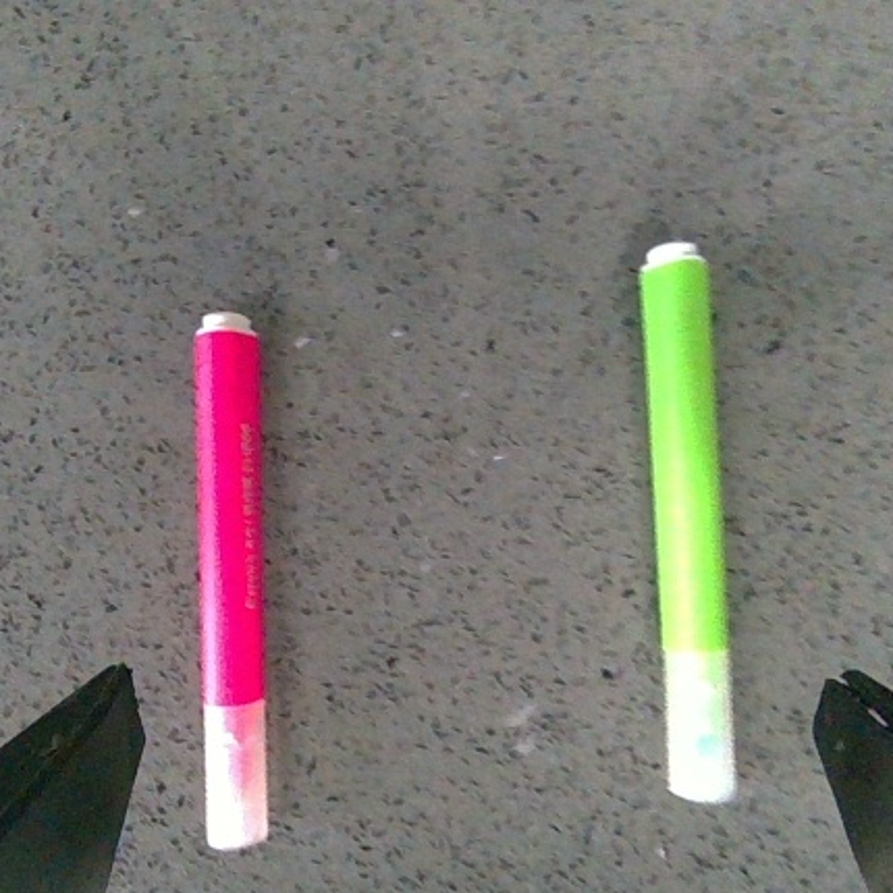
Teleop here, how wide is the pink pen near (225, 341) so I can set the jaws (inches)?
0.6 in.
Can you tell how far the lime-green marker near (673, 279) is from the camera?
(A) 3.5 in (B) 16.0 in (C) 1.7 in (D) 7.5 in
D
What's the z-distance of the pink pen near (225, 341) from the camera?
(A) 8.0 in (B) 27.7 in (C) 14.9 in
A
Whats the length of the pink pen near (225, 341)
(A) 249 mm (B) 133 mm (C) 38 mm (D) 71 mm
B
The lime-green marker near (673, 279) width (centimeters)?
1.5 cm.
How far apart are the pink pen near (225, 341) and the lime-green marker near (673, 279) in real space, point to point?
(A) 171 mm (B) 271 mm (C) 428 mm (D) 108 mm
D
